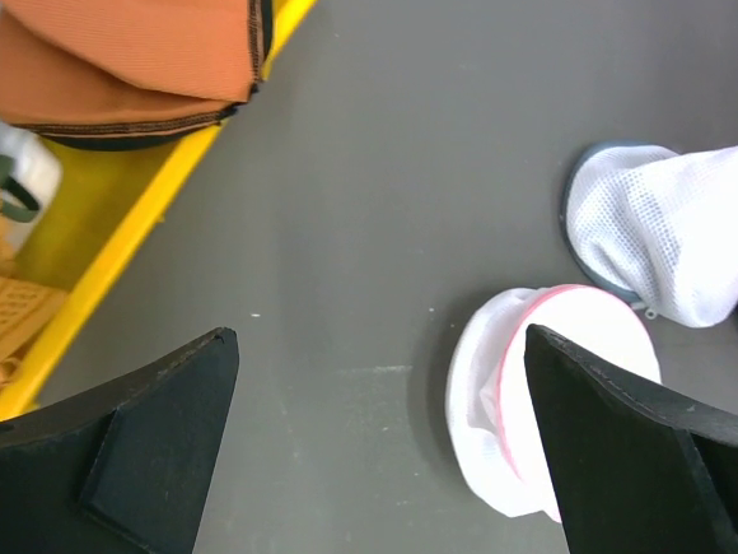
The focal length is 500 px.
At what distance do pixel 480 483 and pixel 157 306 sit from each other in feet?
0.78

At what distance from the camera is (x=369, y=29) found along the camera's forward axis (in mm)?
394

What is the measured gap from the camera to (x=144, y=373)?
106 mm

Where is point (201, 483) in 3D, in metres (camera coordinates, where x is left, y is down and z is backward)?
(0.041, 0.050, -0.121)

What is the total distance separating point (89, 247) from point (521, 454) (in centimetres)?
28.4

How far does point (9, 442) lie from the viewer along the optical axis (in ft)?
0.21

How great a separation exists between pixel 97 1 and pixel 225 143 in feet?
0.39

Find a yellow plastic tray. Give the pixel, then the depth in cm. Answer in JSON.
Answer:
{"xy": [101, 223], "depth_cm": 29.4}

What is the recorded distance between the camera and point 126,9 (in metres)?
0.24

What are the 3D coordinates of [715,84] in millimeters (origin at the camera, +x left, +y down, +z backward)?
(-383, -212, -536)

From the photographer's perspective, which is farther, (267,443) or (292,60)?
(292,60)

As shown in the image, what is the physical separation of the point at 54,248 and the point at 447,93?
1.010ft

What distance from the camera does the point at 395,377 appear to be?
357mm

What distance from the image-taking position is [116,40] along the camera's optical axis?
23.2 cm

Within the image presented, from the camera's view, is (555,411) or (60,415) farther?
(555,411)

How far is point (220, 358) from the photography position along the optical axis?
5.32 inches

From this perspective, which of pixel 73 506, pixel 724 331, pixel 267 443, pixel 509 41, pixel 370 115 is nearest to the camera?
pixel 73 506

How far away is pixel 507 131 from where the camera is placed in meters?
0.43
